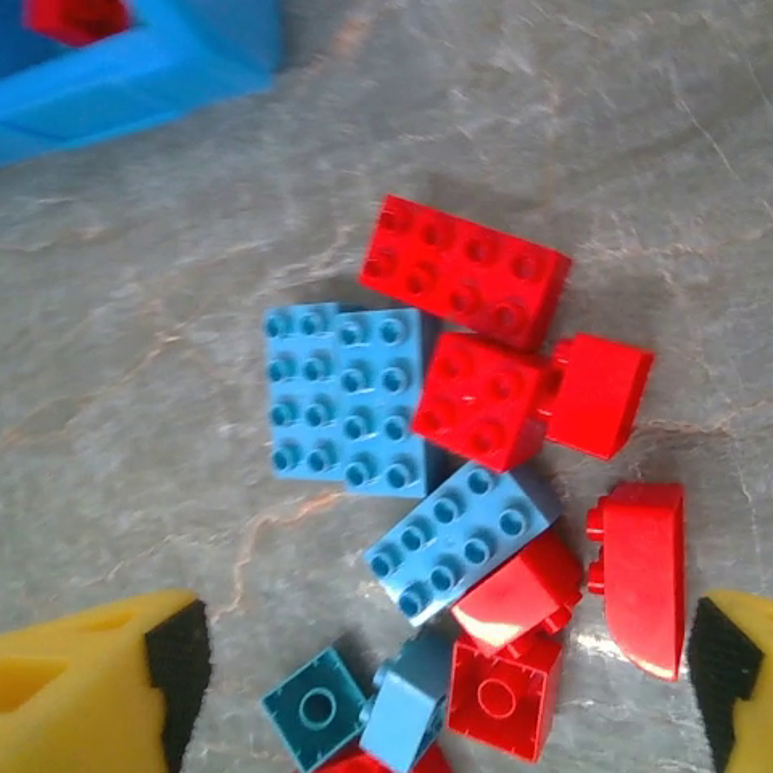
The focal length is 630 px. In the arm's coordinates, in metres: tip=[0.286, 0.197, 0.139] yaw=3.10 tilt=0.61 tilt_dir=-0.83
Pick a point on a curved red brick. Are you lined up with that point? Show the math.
Curved red brick: at (644, 570)
Going straight down, the gripper lands at: (611, 481)
Error right in the image ≈ 0.015 m
Error up in the image ≈ -0.019 m
Image right, in the arm's axes = (cos(yaw), sin(yaw)) = (cos(3.10), sin(3.10)) = (-0.999, 0.042)
Image up, in the arm's axes = (-sin(yaw), cos(yaw)) = (-0.042, -0.999)
Move = error right * image right + error up * image up = 0.015 * (-0.999, 0.042) + (-0.019) * (-0.042, -0.999) = (-0.014, 0.020) m
Target = tip + move = (0.286, 0.197) + (-0.014, 0.020) = (0.272, 0.217) m
Length of the move = sqrt((-0.014)^2 + 0.020^2) = 0.024 m
Lined up (within 0.02 m)? 0.024 >= 0.02, so no
